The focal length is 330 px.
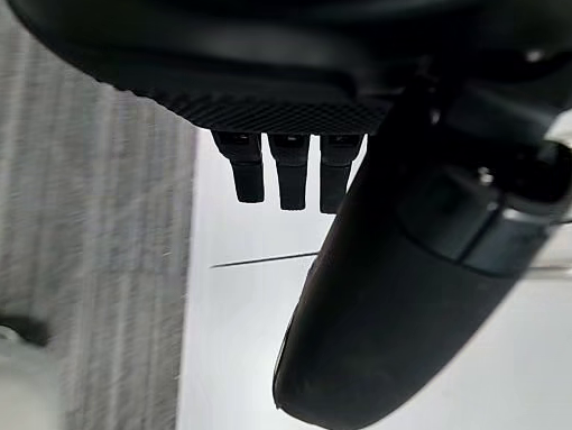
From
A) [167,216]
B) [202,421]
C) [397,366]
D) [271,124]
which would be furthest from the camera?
[167,216]

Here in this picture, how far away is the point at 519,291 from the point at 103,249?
59.5 centimetres

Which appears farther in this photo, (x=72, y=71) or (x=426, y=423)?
(x=72, y=71)

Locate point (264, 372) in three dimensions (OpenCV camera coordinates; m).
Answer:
(-0.025, 0.183, 0.384)

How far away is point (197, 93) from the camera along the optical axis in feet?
0.21

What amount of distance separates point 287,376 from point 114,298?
1.942 feet

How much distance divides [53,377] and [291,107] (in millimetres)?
617

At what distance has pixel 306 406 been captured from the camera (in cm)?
6.9

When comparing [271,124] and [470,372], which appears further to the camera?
[470,372]

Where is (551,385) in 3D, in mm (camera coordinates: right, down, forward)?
(132, 85, 152)

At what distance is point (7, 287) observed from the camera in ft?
1.66

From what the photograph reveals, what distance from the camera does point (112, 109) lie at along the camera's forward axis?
2.063ft

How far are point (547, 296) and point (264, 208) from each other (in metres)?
0.33

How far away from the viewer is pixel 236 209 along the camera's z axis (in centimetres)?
51.2

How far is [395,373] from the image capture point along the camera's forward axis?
58 mm

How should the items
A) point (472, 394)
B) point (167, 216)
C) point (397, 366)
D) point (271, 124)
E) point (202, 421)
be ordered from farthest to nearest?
point (167, 216) > point (202, 421) > point (472, 394) > point (271, 124) > point (397, 366)

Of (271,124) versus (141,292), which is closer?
(271,124)

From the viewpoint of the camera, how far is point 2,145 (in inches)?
20.98

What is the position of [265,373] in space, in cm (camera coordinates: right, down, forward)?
(-2.3, 18.3, 38.1)

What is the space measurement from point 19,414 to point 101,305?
0.17 metres

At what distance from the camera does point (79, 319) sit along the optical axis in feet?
1.79

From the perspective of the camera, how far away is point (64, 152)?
1.891ft

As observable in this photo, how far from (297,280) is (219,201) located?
0.27 meters
